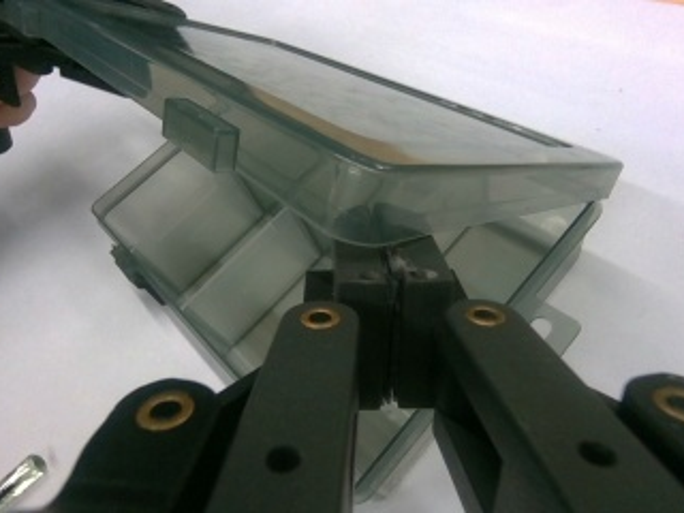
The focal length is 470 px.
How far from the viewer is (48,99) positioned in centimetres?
42.2

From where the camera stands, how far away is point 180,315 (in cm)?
18.1

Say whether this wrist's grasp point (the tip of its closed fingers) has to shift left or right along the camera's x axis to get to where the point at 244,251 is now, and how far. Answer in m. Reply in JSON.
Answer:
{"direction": "left", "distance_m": 0.048}

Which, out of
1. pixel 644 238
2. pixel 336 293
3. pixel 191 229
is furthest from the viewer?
pixel 191 229

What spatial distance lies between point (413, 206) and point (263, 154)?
0.03 m

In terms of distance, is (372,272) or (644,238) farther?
(644,238)

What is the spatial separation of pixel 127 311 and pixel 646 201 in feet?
0.84

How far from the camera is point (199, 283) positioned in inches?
9.55

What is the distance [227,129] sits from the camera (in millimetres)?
102

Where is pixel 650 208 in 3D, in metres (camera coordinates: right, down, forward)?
(0.129, -0.020, 0.194)

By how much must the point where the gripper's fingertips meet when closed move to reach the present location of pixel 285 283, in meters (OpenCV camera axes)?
(-0.035, 0.006, 0.106)

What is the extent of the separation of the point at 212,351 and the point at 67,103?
34.9 cm

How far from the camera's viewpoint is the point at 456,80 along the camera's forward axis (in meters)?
0.27

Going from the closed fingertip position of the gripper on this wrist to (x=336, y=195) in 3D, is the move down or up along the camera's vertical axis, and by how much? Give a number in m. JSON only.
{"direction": "up", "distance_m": 0.018}

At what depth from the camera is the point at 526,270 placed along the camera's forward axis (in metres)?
0.20

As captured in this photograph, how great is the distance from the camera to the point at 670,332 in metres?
0.17

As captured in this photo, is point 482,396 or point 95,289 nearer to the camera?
point 482,396

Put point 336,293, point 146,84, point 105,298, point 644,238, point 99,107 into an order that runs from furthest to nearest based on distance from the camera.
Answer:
1. point 99,107
2. point 105,298
3. point 644,238
4. point 146,84
5. point 336,293

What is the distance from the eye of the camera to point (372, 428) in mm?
176

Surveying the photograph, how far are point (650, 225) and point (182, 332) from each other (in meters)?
0.21

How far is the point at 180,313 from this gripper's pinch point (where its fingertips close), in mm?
100

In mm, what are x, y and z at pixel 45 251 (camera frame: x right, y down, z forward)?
(-191, -3, 298)

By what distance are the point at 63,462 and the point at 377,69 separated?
275mm

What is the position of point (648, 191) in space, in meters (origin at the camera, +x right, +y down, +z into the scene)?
(0.131, -0.028, 0.199)

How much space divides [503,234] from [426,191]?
131 millimetres

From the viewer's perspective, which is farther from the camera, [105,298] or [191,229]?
[105,298]

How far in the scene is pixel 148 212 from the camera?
0.747 feet
